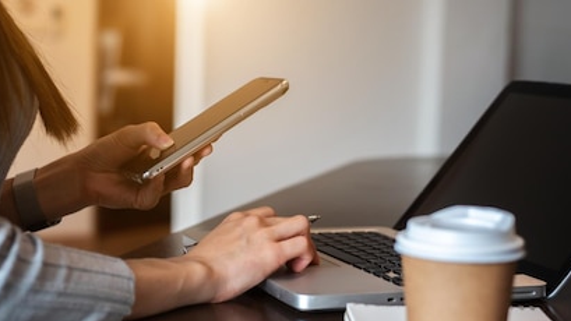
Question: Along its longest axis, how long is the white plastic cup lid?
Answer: 0.08 m

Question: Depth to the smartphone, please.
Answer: 1.56 m

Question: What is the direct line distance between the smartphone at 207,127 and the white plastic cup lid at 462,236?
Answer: 0.46 m

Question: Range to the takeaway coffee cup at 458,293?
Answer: 1.15 m

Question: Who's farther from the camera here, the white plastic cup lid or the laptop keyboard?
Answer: the laptop keyboard

